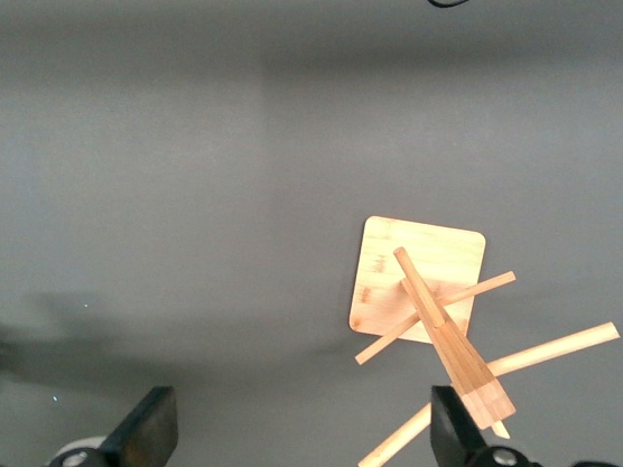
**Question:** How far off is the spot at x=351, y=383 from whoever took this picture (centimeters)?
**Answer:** 61.8 cm

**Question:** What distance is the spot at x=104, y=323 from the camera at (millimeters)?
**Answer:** 636 mm

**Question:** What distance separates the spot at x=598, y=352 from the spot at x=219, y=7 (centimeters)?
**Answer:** 70.2 cm

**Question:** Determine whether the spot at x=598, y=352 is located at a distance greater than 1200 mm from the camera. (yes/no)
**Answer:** No

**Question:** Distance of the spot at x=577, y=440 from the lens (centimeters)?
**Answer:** 60.2 cm

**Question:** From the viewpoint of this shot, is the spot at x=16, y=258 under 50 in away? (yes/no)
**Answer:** Yes

